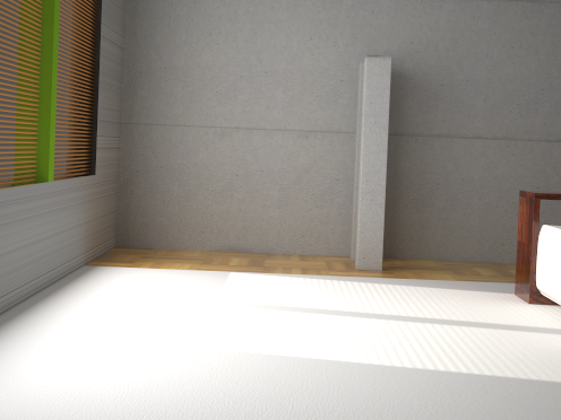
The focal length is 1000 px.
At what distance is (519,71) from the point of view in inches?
343

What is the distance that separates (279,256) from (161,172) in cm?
129

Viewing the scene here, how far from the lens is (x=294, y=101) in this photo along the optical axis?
8728 mm

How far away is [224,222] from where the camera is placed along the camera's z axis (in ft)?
28.9

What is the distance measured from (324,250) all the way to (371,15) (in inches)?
82.8

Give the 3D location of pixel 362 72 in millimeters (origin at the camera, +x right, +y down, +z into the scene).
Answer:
(690, -1156, 8361)

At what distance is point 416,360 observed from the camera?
4545mm

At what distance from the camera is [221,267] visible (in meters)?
7.70

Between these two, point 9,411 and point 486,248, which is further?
point 486,248

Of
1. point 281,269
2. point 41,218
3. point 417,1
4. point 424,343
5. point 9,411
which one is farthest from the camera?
point 417,1

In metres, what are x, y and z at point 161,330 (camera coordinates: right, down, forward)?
(-0.60, 0.60, 5.03)

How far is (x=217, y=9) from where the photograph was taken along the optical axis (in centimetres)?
868

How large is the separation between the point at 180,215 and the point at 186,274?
5.62 ft

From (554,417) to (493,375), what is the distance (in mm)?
656

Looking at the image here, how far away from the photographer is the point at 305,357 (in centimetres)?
452

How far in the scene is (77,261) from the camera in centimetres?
717

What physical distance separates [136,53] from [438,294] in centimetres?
362

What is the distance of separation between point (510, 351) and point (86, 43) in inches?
189

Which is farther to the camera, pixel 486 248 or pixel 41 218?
pixel 486 248

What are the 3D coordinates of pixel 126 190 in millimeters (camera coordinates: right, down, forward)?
(-1353, -176, 8786)

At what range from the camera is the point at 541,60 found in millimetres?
8695

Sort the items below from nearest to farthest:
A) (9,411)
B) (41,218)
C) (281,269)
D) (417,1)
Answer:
(9,411) → (41,218) → (281,269) → (417,1)

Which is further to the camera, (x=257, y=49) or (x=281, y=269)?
(x=257, y=49)
